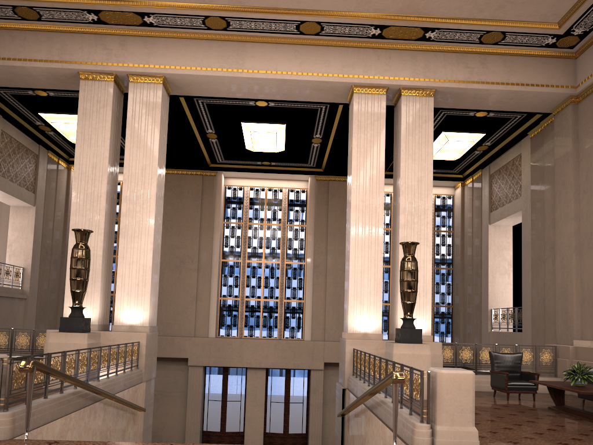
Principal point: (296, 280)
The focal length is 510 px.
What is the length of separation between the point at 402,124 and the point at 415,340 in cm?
476

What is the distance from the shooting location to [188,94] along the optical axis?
11617mm

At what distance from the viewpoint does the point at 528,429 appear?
6.48 m

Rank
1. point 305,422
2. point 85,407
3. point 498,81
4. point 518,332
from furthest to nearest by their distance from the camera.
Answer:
point 305,422
point 518,332
point 498,81
point 85,407

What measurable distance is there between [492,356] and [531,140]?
6.58 metres

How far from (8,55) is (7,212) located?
8.67 metres

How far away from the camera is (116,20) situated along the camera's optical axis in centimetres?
1033

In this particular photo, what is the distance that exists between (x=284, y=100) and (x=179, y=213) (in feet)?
22.7

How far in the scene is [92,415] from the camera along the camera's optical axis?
7268 millimetres

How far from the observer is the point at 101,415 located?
25.0 ft

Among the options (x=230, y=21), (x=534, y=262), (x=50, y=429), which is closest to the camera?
(x=50, y=429)

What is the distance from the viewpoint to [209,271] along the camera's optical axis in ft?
56.5

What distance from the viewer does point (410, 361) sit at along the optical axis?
8875mm

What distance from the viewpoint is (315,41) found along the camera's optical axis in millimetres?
10771

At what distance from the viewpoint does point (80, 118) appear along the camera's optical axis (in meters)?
10.7

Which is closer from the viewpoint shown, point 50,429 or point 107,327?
point 50,429

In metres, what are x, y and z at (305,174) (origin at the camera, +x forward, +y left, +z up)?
(17.51, -0.31, 3.65)

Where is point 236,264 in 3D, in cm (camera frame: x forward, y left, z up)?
(1790, 210, 58)

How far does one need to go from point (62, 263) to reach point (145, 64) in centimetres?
883

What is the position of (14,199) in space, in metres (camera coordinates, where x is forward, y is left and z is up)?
(14.36, 7.93, 2.29)

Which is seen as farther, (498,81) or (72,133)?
(72,133)

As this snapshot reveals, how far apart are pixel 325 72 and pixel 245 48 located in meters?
1.75

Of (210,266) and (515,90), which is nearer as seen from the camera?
(515,90)
